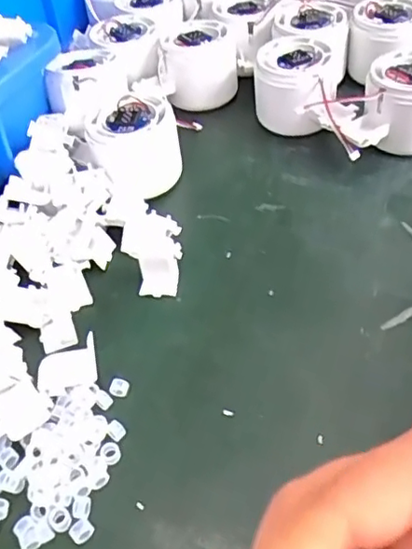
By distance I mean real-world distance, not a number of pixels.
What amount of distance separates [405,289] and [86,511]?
7.78 inches

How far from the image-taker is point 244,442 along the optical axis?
284 mm

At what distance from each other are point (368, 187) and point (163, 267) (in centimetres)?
15.2

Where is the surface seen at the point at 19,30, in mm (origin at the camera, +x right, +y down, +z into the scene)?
(-121, -158, 392)

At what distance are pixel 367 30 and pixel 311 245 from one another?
190 mm

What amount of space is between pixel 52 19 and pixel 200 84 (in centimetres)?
15.9

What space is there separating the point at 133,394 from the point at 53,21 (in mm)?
369

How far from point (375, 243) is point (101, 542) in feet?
0.723

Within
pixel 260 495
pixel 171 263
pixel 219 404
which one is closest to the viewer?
pixel 260 495

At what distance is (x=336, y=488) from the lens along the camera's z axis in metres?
0.170

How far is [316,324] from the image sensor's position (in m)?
0.326

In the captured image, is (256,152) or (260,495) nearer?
(260,495)

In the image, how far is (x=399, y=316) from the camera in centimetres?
32.1

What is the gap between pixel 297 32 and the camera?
44.3 centimetres

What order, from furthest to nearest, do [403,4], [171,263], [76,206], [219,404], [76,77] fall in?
[403,4] > [76,77] > [76,206] > [171,263] > [219,404]

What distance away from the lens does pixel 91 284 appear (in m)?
0.357

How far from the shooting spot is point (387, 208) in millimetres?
381

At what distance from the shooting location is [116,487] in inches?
10.78

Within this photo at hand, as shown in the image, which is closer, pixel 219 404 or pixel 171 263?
pixel 219 404

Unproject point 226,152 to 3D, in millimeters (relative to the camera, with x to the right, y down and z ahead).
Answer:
(15, -88, 438)

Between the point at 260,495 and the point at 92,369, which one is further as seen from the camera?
the point at 92,369

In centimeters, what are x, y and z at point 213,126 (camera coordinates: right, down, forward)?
(0.6, -11.3, 46.2)

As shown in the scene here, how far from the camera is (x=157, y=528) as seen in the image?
0.858 ft
